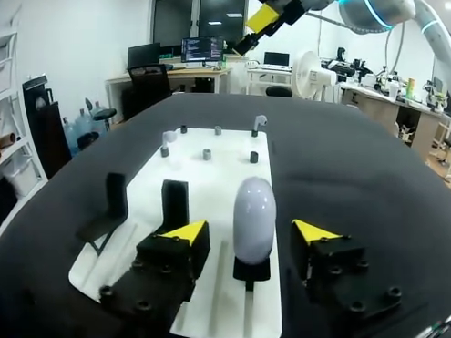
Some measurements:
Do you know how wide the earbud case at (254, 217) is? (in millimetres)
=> roughly 22 millimetres
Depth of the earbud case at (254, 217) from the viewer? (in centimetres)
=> Roughly 9.2 centimetres from the viewpoint.
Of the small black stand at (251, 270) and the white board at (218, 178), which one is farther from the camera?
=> That's the white board.
